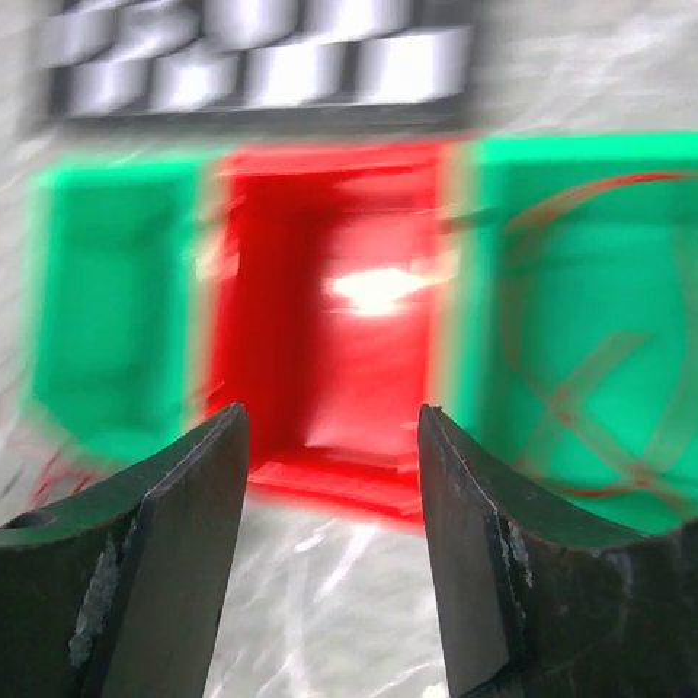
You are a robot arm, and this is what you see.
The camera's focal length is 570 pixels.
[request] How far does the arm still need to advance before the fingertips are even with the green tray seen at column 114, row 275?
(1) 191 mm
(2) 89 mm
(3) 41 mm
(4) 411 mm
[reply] (1) 191 mm
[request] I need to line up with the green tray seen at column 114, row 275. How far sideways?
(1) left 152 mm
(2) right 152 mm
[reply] (1) left 152 mm
